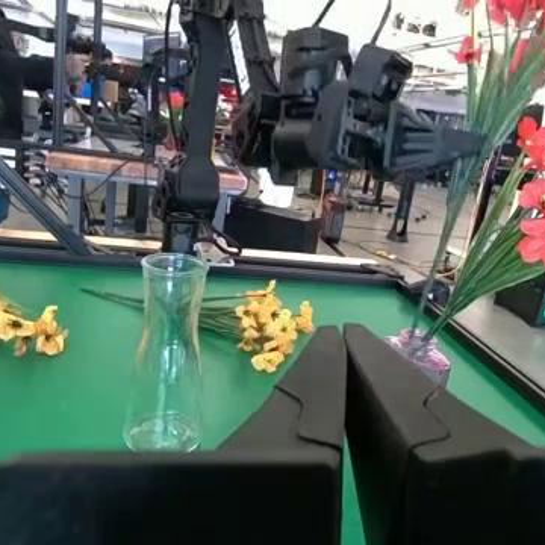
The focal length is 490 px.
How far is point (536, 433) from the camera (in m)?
0.47
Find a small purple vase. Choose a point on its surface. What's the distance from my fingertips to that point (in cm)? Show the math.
Where the fingertips would meet: pixel (335, 353), depth: about 10.9 cm
Small purple vase: pixel (420, 350), depth: about 43.6 cm
Forward = object depth - fingertip depth = 43.6 - 10.9 = 32.7 cm
Right of the fingertips: about 10.7 cm
Down from the fingertips: about 5.3 cm
Straight-line distance = sqrt(forward^2 + right^2 + down^2) = sqrt(32.7^2 + 10.7^2 + 5.3^2) = 34.8 cm
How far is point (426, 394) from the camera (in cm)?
7.2
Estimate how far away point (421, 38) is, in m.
4.75
